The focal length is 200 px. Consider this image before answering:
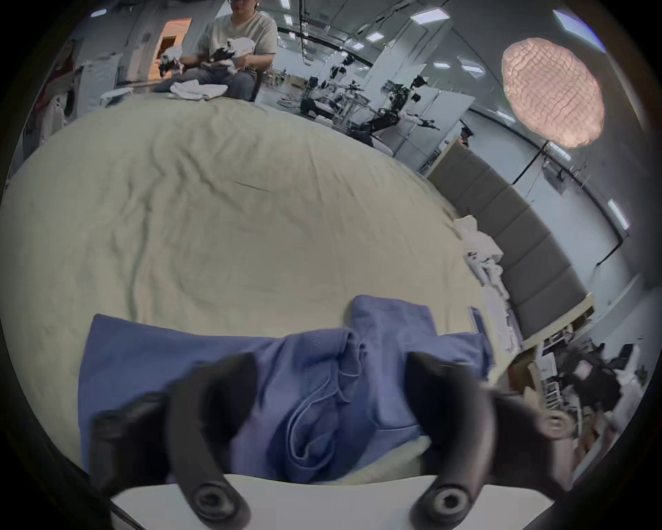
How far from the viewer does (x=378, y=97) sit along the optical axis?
385.3 centimetres

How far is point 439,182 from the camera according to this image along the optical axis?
1034 millimetres

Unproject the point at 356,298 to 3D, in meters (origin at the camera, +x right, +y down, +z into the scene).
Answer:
(0.028, 0.038, 0.220)

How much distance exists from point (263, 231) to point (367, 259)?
0.496ft

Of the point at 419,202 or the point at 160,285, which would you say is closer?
the point at 160,285

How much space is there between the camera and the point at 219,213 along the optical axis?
0.669 ft

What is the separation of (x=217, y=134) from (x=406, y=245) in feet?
1.552

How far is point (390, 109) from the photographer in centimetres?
203.7

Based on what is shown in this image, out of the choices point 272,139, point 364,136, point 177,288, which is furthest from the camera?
point 364,136

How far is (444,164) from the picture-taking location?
3.283 feet

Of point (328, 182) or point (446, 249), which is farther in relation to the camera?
point (446, 249)

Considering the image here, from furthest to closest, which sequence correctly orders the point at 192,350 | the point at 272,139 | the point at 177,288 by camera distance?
the point at 272,139
the point at 177,288
the point at 192,350

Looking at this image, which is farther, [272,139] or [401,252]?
[272,139]

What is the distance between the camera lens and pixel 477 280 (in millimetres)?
508

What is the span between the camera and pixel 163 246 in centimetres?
14.6

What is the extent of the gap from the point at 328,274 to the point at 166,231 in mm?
190

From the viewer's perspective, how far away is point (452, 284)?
38.5cm

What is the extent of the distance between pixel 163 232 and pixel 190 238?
0.034 meters

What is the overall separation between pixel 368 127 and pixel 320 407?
2946 mm

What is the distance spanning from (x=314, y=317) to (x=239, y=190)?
0.655 feet

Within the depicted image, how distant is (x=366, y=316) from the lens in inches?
7.94

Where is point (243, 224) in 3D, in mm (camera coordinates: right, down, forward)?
(-103, -48, 212)

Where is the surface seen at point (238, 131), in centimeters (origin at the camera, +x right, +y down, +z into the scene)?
(-22.3, -31.9, 36.2)
